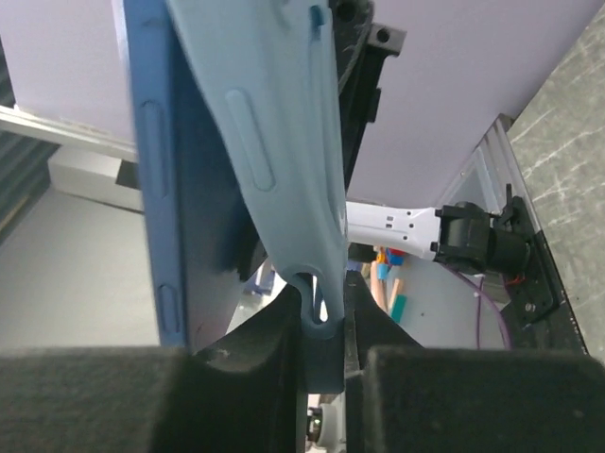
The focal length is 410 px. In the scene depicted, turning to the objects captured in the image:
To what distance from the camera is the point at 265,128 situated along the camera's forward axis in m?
0.081

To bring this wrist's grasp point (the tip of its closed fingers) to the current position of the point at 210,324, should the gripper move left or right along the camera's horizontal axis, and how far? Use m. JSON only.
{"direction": "left", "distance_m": 0.036}

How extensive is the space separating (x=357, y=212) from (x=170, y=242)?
46.8cm

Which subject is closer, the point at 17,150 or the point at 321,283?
the point at 321,283

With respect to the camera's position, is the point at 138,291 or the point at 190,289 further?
the point at 138,291

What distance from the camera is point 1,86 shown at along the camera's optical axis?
2704 millimetres

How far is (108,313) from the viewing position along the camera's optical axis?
297.0cm

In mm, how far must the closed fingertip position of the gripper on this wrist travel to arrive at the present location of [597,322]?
427

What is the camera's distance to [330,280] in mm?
102

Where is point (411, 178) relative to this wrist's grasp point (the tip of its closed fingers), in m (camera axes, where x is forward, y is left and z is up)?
(0.718, -0.226, 0.121)

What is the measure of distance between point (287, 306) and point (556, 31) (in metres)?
0.715

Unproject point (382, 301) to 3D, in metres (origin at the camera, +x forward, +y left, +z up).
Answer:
(1.052, -0.209, -0.195)

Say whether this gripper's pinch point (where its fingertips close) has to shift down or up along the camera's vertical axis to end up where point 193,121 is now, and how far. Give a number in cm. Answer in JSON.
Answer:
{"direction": "up", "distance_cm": 3.9}

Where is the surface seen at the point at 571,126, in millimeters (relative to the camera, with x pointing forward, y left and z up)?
(535, -377, 140)

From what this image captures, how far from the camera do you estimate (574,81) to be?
551 mm

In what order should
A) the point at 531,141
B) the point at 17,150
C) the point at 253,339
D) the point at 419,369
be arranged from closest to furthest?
the point at 419,369 < the point at 253,339 < the point at 531,141 < the point at 17,150

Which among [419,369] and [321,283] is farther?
[321,283]

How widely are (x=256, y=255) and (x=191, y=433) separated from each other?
3.82 inches

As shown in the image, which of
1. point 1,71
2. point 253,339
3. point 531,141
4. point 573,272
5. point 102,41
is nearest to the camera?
point 253,339

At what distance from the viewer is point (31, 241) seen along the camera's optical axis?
10.437 ft

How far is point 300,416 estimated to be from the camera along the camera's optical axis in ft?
0.326

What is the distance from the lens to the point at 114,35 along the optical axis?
2.287 feet

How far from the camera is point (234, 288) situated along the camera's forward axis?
5.29 inches

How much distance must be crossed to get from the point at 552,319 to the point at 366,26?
1.568ft

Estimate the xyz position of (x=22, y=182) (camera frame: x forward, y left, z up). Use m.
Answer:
(3.166, 2.010, 0.318)

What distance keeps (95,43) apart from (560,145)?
75.5 cm

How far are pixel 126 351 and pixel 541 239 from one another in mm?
614
